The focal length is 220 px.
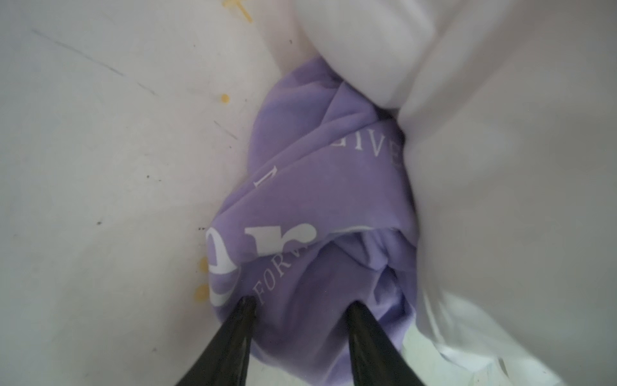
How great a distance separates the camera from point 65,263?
7.6 centimetres

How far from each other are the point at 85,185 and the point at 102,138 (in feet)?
0.058

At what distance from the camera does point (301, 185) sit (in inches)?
2.93

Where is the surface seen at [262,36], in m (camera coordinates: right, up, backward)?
(-0.022, 0.079, -0.123)

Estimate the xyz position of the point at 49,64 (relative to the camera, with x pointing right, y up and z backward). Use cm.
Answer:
(-9.2, 4.1, -7.9)

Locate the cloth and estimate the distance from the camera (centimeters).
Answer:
[317,200], 7.4 centimeters

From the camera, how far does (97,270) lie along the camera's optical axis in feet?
0.264

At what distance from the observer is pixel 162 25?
9.9 cm

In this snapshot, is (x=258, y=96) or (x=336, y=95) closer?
(x=336, y=95)

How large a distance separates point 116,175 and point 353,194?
92 mm

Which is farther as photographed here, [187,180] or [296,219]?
[187,180]

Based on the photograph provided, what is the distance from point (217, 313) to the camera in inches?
3.59

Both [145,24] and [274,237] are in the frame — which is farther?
[145,24]

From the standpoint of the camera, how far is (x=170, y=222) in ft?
0.307

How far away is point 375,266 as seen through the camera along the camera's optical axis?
96 mm

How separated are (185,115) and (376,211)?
0.301 ft

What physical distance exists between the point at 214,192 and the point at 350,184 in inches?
2.56

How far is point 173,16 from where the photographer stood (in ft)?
0.332
